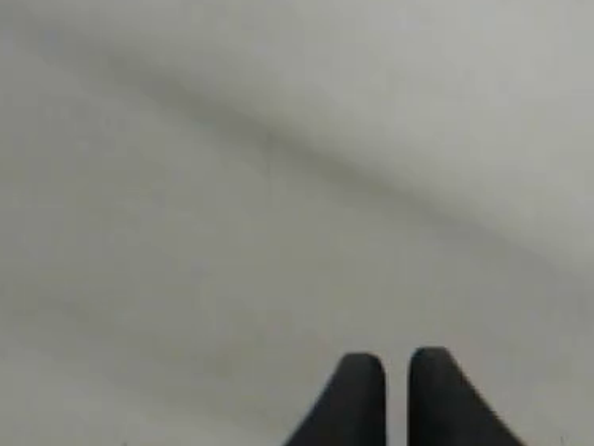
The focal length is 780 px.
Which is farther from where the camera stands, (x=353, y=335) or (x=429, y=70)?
(x=353, y=335)

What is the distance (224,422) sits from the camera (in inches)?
9.23

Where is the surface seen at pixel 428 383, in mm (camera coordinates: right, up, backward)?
(17, -21, -102)

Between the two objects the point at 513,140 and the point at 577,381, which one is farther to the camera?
the point at 577,381

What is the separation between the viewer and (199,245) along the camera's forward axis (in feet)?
0.714

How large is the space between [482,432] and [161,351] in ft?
0.496

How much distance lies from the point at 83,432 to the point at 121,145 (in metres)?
0.086

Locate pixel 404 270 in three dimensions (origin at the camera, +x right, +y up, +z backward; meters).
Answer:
(0.031, -0.014, -0.223)

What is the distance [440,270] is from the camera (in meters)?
0.224

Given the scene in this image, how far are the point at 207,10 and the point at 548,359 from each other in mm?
142

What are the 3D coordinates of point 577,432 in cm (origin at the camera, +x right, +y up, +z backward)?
(8.9, -6.7, -24.2)

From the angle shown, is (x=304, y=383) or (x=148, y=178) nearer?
(x=148, y=178)

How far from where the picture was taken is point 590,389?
238 mm

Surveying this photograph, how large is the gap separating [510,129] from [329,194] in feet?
0.175

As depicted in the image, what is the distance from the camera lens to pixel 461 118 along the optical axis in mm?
211

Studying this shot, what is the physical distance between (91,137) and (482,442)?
15.0cm

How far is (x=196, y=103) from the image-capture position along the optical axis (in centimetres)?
20.6

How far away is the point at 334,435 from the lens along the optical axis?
0.089 meters

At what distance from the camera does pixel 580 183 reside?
21.8 centimetres

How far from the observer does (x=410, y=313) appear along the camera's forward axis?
8.94 inches

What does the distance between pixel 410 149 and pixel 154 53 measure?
0.233 feet
